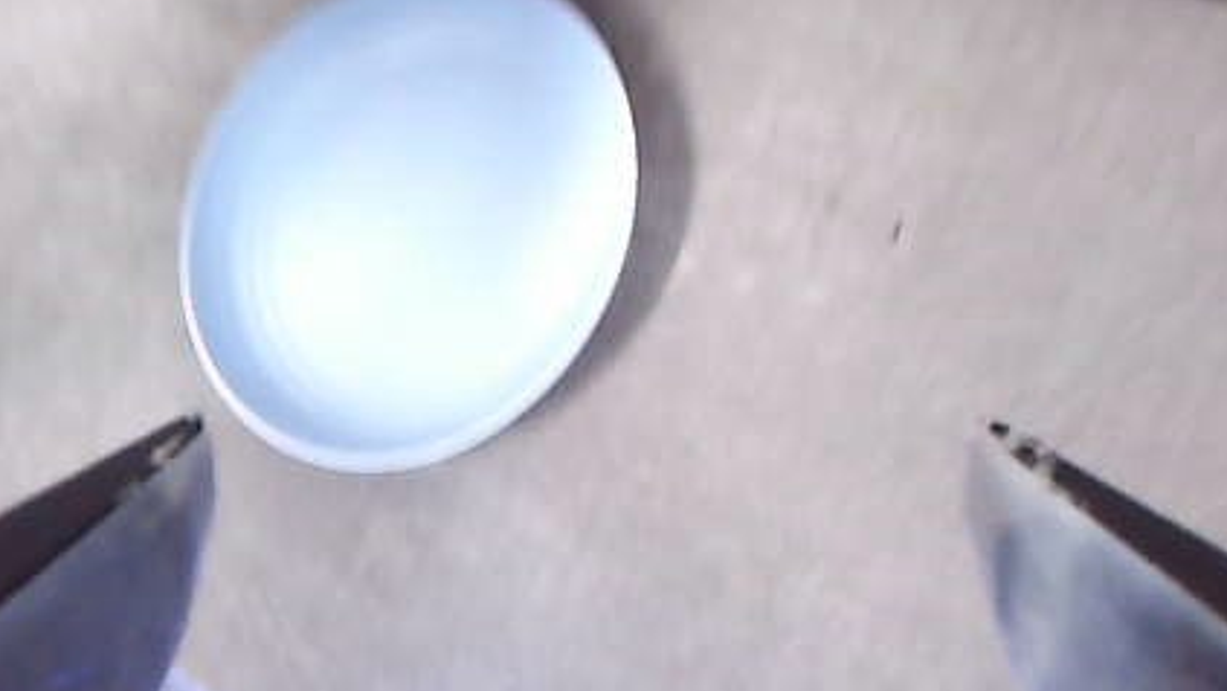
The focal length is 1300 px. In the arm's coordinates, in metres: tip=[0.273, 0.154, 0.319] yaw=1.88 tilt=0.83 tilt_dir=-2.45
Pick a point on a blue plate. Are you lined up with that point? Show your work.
Blue plate: pixel (413, 195)
Where the gripper would land, going straight down: (982, 637)
Offset right in the image ~ -0.203 m
Offset up in the image ~ 0.168 m
Image right, in the arm's axes = (cos(yaw), sin(yaw)) = (cos(1.88), sin(1.88)) = (-0.304, 0.953)
Image up, in the arm's axes = (-sin(yaw), cos(yaw)) = (-0.953, -0.304)
Move = offset right * image right + offset up * image up = -0.203 * (-0.304, 0.953) + 0.168 * (-0.953, -0.304) = (-0.098, -0.245) m
Target = tip + move = (0.273, 0.154) + (-0.098, -0.245) = (0.175, -0.091) m
Length of the move = sqrt((-0.098)**2 + (-0.245)**2) = 0.264 m
Lined up (within 0.02 m)? 0.264 >= 0.02, so no
